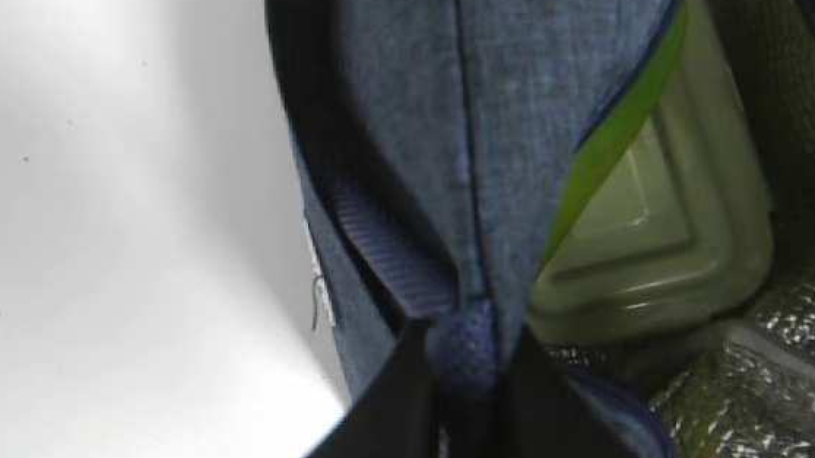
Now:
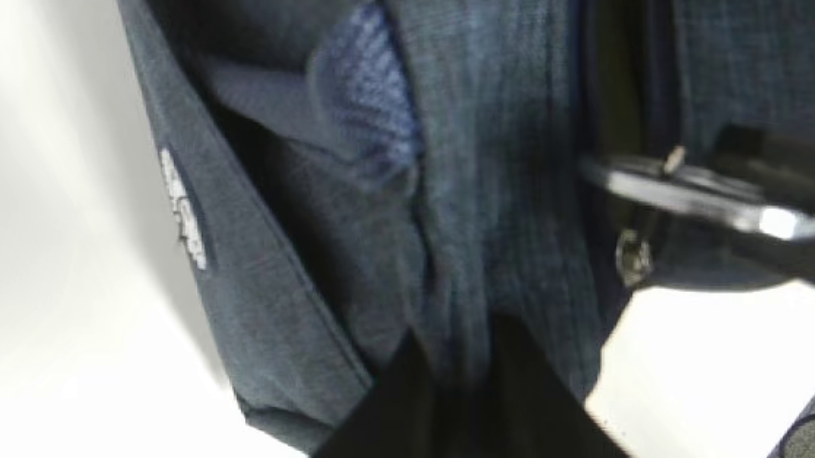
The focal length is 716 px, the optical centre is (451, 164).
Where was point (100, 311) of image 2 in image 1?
[203, 357]
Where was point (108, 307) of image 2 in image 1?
[211, 354]
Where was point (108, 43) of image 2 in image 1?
[228, 110]
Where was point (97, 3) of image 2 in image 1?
[220, 75]
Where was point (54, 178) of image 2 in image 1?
[173, 232]
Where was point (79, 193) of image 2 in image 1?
[193, 246]
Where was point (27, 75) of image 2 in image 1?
[156, 137]
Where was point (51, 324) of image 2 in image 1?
[160, 367]
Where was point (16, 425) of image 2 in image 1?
out of view
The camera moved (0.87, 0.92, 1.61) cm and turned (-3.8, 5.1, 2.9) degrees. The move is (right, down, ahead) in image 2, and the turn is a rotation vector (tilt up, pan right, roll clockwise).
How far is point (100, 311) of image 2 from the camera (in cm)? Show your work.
In image 1: (203, 357)
Lens distortion: small
Corrected for the turn = (203, 357) rotated by (3.8, -5.1, -2.9) degrees = (143, 327)
Disparity in x = 143 - 100 = 43 px
Pixels from centre = 143 - 451 = -308 px
Depth = (focal length * move right - pixels from centre * move ahead) / disparity = (716 * 0.87 - (-308) * 1.61) / 43 = (622.92 - (-495.88)) / 43 = 1118.8 / 43 = 26.0 cm
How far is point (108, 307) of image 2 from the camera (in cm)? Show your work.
In image 1: (211, 354)
Lens distortion: small
Corrected for the turn = (211, 354) rotated by (3.8, -5.1, -2.9) degrees = (151, 323)
Disparity in x = 151 - 108 = 43 px
Pixels from centre = 151 - 451 = -300 px
Depth = (focal length * move right - pixels from centre * move ahead) / disparity = (716 * 0.87 - (-300) * 1.61) / 43 = (622.92 - (-483)) / 43 = 1105.92 / 43 = 25.7 cm
